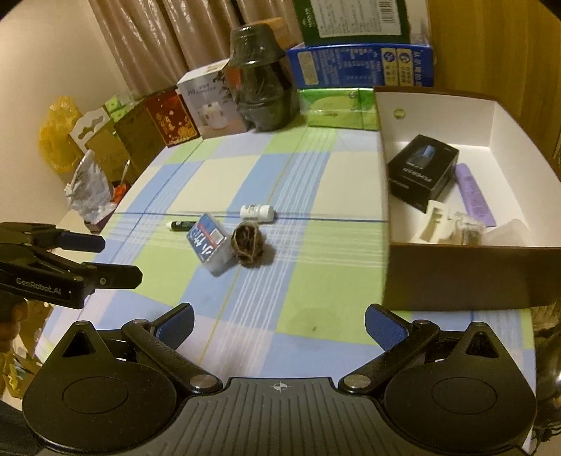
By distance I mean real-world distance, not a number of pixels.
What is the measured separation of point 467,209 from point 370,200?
0.499 feet

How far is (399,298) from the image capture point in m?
0.24

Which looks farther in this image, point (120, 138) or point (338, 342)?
point (120, 138)

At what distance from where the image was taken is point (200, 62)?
1.32 meters

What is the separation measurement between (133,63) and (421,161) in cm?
207.4

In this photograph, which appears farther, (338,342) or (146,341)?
(338,342)

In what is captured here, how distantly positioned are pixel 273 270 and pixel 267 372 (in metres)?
0.13

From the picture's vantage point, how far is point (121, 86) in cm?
150.4

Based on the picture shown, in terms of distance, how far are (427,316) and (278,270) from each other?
19.4 centimetres

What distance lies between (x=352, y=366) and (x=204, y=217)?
29.0 cm

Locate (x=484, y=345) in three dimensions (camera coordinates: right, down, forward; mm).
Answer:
(71, 35, 65)

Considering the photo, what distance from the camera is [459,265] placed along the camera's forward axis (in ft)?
0.58

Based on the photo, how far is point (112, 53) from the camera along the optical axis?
1257mm

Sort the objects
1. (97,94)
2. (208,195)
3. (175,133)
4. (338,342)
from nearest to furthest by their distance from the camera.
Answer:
(338,342) < (208,195) < (175,133) < (97,94)

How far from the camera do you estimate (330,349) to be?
25.7 centimetres

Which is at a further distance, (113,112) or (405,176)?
(113,112)

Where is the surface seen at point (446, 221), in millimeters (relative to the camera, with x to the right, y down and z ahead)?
(208, -27, 280)

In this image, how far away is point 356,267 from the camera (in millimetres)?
315

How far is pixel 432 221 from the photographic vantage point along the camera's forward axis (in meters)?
0.29

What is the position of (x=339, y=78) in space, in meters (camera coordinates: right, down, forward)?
(0.117, -0.322, 0.433)

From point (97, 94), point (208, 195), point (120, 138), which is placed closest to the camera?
point (208, 195)

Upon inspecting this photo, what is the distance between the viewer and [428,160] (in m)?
0.33

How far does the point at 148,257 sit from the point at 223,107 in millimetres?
396
